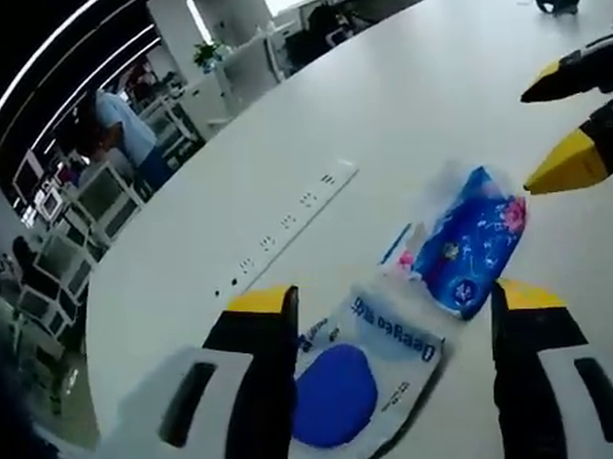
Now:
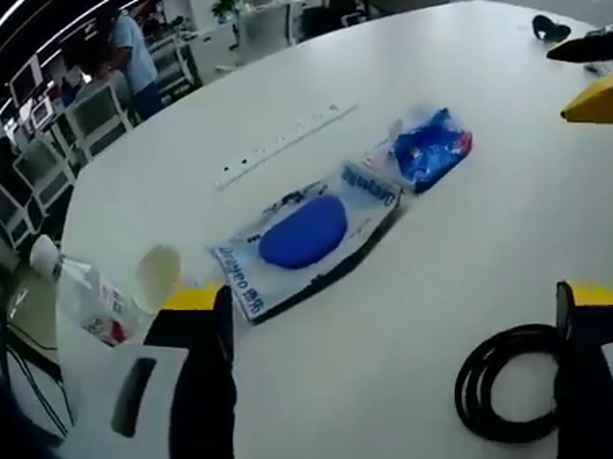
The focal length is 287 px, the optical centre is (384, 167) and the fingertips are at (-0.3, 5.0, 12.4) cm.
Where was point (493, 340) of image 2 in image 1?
out of view
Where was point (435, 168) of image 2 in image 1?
[483, 272]
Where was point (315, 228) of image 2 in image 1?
[337, 397]
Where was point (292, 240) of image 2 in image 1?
[313, 413]
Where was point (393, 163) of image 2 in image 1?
[420, 287]
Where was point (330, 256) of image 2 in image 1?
[365, 436]
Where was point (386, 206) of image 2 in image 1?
[426, 362]
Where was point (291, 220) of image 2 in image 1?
[304, 382]
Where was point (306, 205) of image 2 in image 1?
[319, 357]
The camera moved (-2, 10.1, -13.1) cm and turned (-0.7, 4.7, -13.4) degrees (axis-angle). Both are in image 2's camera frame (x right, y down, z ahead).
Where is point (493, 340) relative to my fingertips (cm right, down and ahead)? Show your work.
In image 1: out of view, so can't triangulate
Estimated depth ≈ 19.2 cm
Right of the camera ≈ 8.9 cm
Down from the camera ≈ 14.2 cm
Offset = (right, down, depth) - fingertips = (8.9, 14.2, 19.2) - (-0.3, 5.0, 12.4) = (9.2, 9.2, 6.8) cm
If I closed now, would that point be between the fingertips? no
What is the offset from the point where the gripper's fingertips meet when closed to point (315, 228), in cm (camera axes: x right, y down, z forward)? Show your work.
In image 1: (337, 397)
Lens distortion: too large to triangulate
Estimated depth ≈ 30.1 cm
Right of the camera ≈ -7.5 cm
Down from the camera ≈ 6.6 cm
Offset = (right, down, depth) - fingertips = (-7.5, 6.6, 30.1) - (-0.3, 5.0, 12.4) = (-7.2, 1.6, 17.7) cm
If I closed now, would that point be between the fingertips? no
